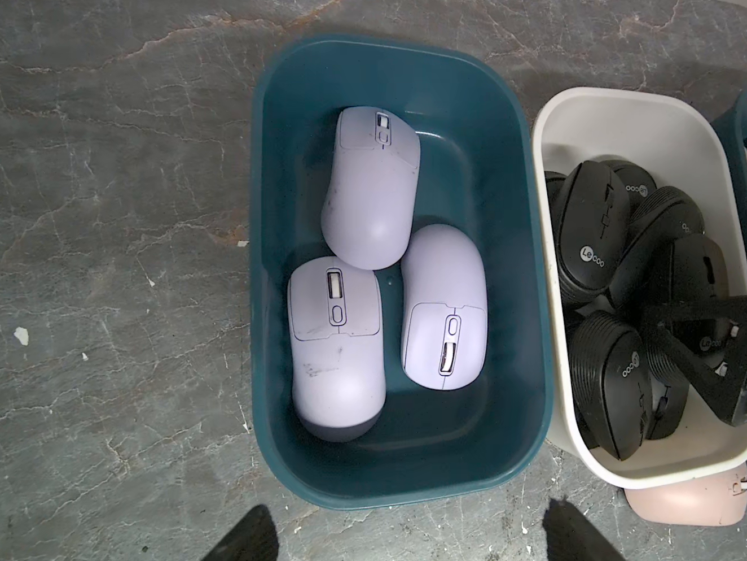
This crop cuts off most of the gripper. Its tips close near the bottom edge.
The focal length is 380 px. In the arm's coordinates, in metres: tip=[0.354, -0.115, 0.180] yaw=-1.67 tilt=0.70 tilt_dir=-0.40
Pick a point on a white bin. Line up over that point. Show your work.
White bin: at (555, 240)
Where the gripper would land: (353, 448)
Offset right in the image ≈ 0.124 m
Offset up in the image ≈ 0.125 m
Image right, in the arm's axes = (cos(yaw), sin(yaw)) = (cos(-1.67), sin(-1.67)) = (-0.099, -0.995)
Image up, in the arm's axes = (-sin(yaw), cos(yaw)) = (0.995, -0.099)
Move = offset right × image right + offset up × image up = 0.124 × (-0.099, -0.995) + 0.125 × (0.995, -0.099) = (0.112, -0.136) m
New position = tip + move = (0.354, -0.115) + (0.112, -0.136) = (0.466, -0.251) m
Length of the move = √(0.112² + (-0.136)²) = 0.176 m
Lined up before moving (within 0.02 m)? 0.176 ≥ 0.02, so no
